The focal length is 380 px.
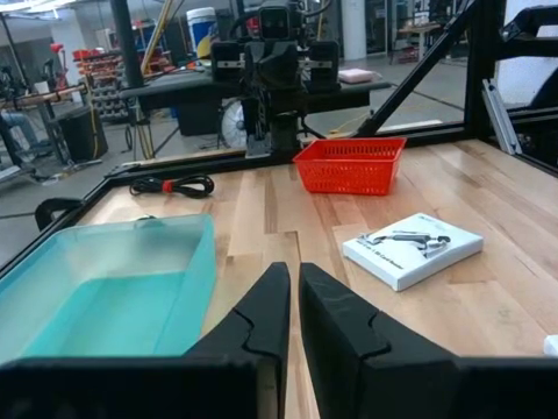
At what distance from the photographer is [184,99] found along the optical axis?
1300 millimetres

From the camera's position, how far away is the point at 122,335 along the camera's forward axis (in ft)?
1.268

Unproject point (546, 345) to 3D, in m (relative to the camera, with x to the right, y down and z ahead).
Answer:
(0.215, 0.109, 0.311)

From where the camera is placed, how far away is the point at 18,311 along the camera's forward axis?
16.34 inches

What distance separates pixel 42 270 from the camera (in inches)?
17.94

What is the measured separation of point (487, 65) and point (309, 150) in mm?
445

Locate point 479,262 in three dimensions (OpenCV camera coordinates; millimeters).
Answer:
(223, 59, 430)

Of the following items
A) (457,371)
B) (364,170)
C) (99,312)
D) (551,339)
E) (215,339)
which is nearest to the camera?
(457,371)

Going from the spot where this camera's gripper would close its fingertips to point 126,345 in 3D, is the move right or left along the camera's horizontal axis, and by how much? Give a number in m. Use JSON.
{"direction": "left", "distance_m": 0.161}

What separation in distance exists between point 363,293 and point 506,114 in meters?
0.630

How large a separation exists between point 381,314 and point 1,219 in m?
3.766

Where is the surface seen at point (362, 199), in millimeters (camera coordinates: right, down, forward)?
(139, -16, 646)

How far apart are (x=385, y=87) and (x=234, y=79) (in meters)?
0.957

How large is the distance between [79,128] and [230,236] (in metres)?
4.331

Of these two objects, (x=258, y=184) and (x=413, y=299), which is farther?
(x=258, y=184)

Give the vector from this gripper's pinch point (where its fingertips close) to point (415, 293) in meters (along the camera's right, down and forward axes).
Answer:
(0.135, 0.067, 0.283)

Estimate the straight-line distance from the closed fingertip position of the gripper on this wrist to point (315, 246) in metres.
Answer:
0.409

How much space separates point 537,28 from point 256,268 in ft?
3.652

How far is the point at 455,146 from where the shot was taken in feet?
2.749

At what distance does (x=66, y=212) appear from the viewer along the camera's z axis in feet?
2.241

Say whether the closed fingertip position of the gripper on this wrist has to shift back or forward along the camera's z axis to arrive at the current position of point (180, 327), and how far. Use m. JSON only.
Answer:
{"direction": "forward", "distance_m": 0.214}

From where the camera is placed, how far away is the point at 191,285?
0.350 metres

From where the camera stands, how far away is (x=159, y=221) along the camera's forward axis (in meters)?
0.475

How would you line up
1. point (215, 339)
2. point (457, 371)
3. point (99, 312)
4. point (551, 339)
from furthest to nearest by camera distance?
point (99, 312) → point (551, 339) → point (215, 339) → point (457, 371)

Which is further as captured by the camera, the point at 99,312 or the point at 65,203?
the point at 65,203

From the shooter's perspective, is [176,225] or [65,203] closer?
[176,225]

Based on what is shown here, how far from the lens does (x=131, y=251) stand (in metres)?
0.494
